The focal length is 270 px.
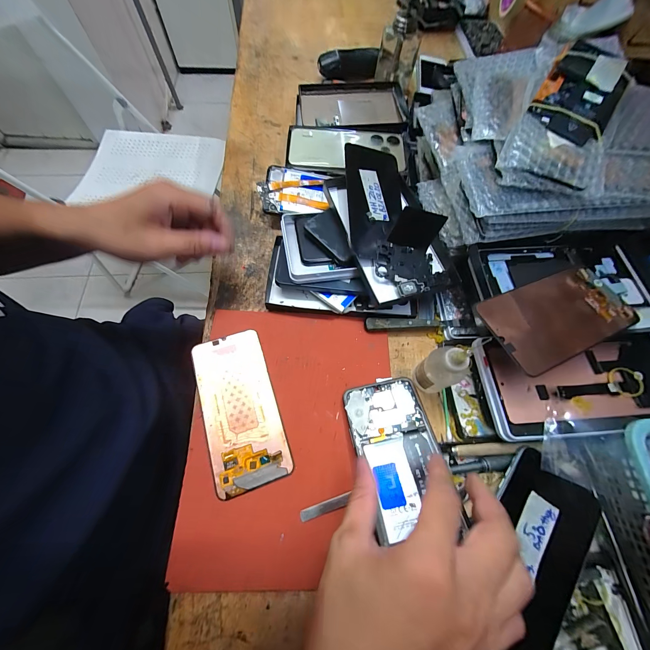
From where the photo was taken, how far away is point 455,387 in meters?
0.303

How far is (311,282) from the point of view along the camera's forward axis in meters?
0.318

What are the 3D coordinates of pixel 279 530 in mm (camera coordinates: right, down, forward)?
(-40, 183, 243)

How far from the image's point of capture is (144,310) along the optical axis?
46.4 centimetres

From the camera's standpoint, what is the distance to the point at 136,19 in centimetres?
117.4

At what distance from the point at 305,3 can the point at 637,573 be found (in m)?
1.048

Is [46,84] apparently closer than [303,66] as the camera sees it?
No

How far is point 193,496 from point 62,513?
0.108 m

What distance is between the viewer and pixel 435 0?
55.0cm

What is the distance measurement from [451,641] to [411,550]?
37 millimetres

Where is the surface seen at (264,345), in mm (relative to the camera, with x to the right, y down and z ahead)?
(-69, 24, 312)

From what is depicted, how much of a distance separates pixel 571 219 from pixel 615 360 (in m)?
0.145

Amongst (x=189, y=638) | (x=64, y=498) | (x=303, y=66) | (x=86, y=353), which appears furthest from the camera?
(x=303, y=66)

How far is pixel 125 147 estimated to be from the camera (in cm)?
84.1

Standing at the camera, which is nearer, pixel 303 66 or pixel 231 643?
pixel 231 643

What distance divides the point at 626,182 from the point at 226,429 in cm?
42.6

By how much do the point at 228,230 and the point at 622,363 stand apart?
1.338 ft

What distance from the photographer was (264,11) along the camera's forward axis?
62.2 cm

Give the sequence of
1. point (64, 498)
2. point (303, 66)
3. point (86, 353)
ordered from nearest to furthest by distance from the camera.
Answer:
1. point (64, 498)
2. point (86, 353)
3. point (303, 66)

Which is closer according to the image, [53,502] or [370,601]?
[370,601]

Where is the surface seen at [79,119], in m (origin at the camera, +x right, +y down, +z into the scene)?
(-1.059, -0.885, 1.179)

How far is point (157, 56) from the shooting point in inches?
51.68

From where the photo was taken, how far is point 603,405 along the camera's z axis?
0.837 feet
